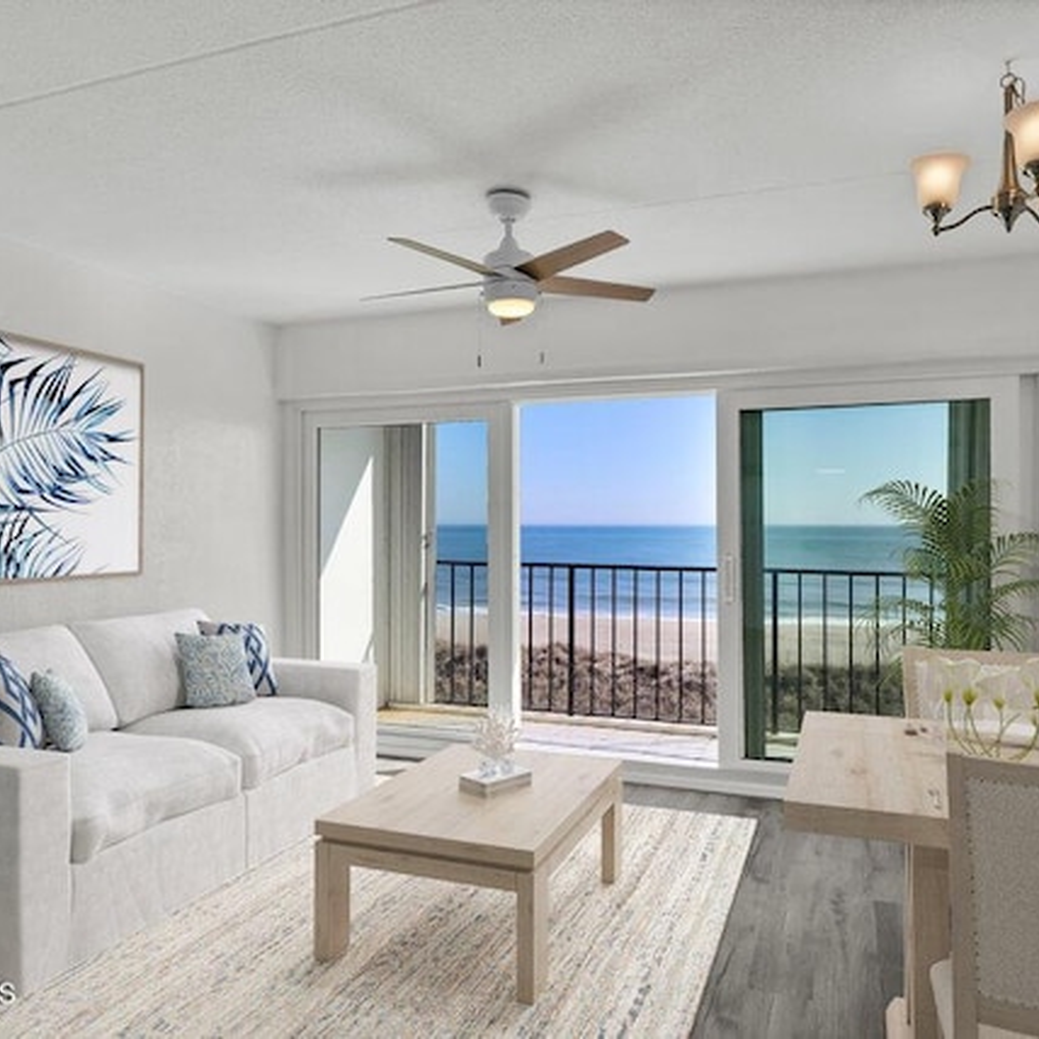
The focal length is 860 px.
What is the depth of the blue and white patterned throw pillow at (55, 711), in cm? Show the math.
Endpoints: (48, 669), (70, 753)
Physical size ≈ 30.4 cm
Apparent size = √((70 − 48)² + (753 − 669)²) = 87 px
Depth = focal length × physical size ÷ apparent size = 860 × 30.4 ÷ 87 = 300.5 cm
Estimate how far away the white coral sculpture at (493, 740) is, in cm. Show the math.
Endpoints: (497, 711), (494, 778)
Physical size ≈ 23.4 cm
Apparent size = √((497 − 494)² + (778 − 711)²) = 67 px
Depth = focal length × physical size ÷ apparent size = 860 × 23.4 ÷ 67 = 300.4 cm
